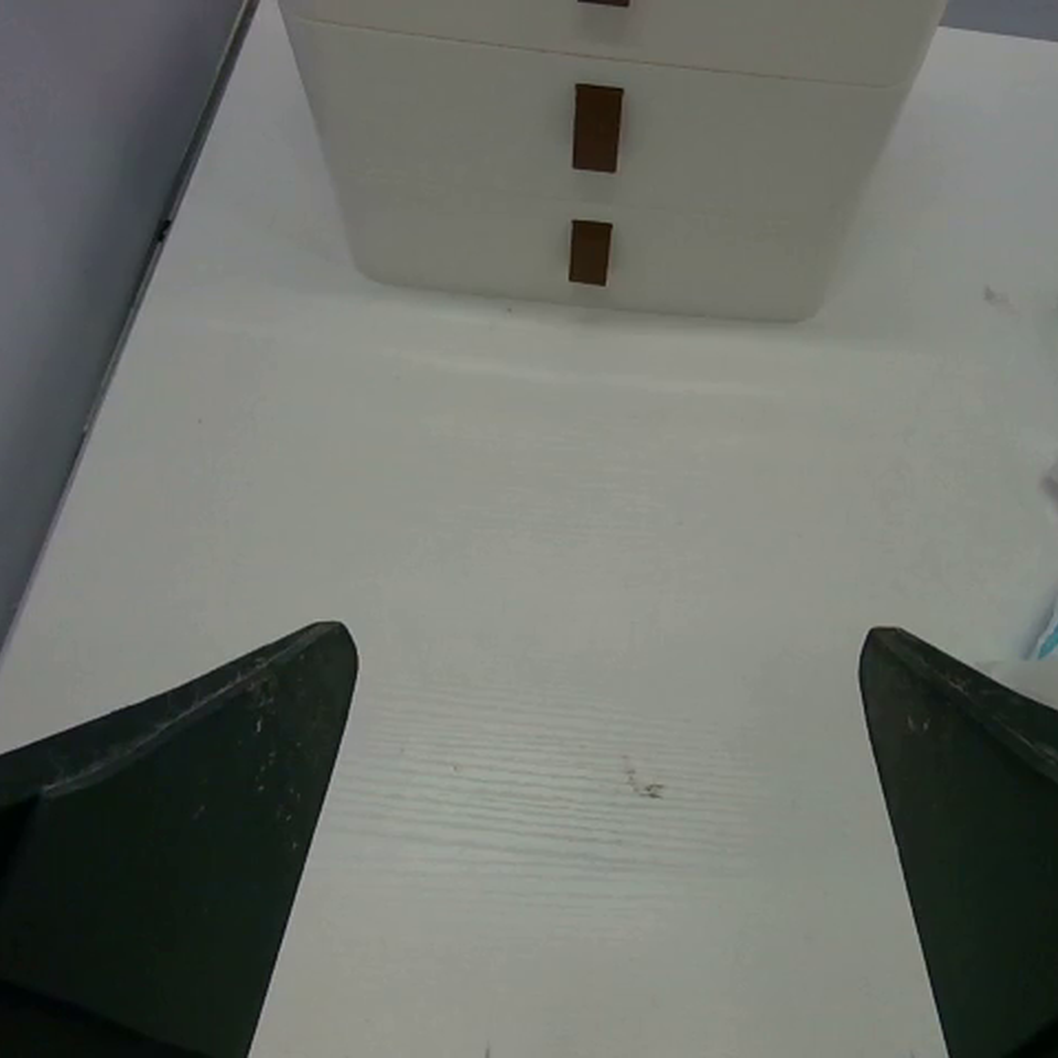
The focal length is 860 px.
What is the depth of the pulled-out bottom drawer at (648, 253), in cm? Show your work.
Real size: about 25.0 cm
Edge pixels: (349, 231), (830, 267)
Apparent size = sqrt((830 - 349)^2 + (267 - 231)^2) = 482 px
Distance from the camera = focal length * real size / apparent size = 860 * 25.0 / 482 = 44.6 cm
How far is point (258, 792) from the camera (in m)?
0.113
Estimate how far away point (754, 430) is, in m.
0.454
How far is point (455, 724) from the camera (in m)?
0.376
